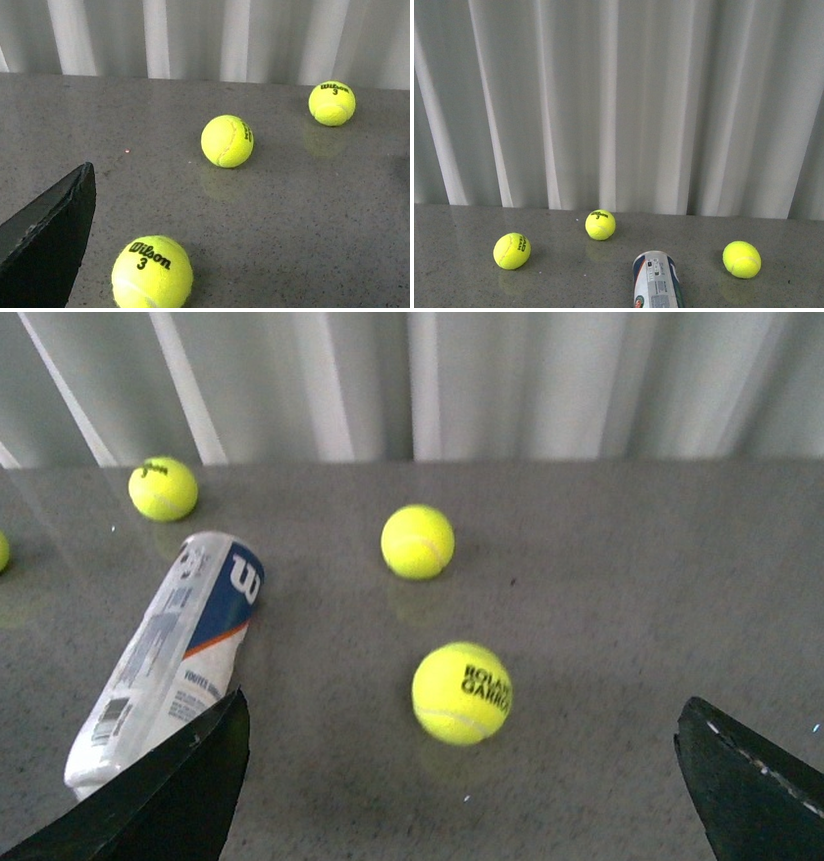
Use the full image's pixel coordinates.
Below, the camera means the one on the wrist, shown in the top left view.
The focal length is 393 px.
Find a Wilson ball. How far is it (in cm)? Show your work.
Location: (152, 278)
Edges: (111, 279), (193, 279)
Apparent span = 193 - 111 = 82 px
Physical span ≈ 6.7 cm
Depth = focal length * physical span / apparent span = 393 * 6.7 / 82 = 32.1 cm
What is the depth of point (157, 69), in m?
0.703
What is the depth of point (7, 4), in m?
0.643
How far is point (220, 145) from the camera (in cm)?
47.3
